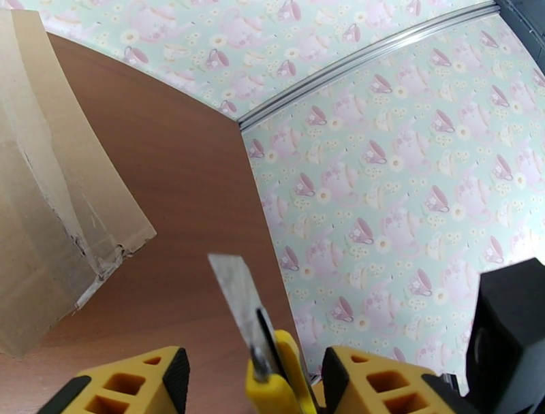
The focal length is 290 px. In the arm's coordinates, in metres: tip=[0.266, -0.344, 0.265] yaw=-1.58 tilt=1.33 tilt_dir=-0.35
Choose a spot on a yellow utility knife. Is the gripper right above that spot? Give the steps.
Yellow utility knife: pixel (271, 381)
Where the gripper would land: (265, 355)
Error right in the picture ≈ -0.010 m (measured parallel to the ground, though from here the point appears right of the landing spot)
Error up in the picture ≈ -0.011 m
Picture right, in the arm's axes = (cos(yaw), sin(yaw)) = (cos(-1.58), sin(-1.58)) = (-0.009, -1.000)
Picture up, in the arm's axes = (-sin(yaw), cos(yaw)) = (1.000, -0.009)
Move = error right × picture right + error up × picture up = -0.010 × (-0.009, -1.000) + (-0.011) × (1.000, -0.009) = (-0.011, 0.010) m
Target = tip + move = (0.266, -0.344) + (-0.011, 0.010) = (0.255, -0.334) m
Distance to move = √((-0.011)² + 0.010²) = 0.015 m
Lined up (within 0.02 m)? 0.015 < 0.02, so yes
